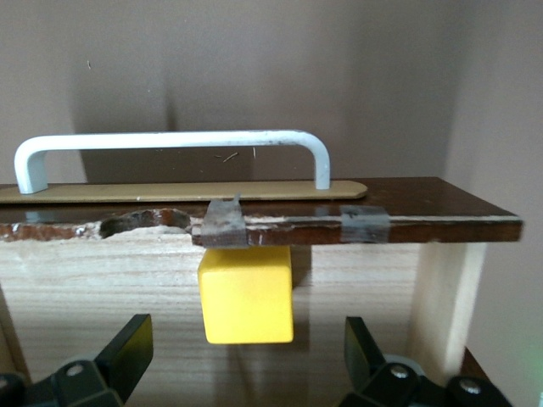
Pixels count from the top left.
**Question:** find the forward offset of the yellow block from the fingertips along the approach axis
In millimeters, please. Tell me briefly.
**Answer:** The yellow block is 13 mm ahead.

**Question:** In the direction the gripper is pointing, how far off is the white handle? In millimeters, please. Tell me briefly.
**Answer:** The white handle is 21 mm ahead.

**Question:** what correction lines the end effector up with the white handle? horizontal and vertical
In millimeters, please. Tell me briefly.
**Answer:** 119 mm left and 74 mm up, then it's aligned.

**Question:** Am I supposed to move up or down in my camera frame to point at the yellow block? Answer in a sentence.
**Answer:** It has to go up to point at the yellow block.

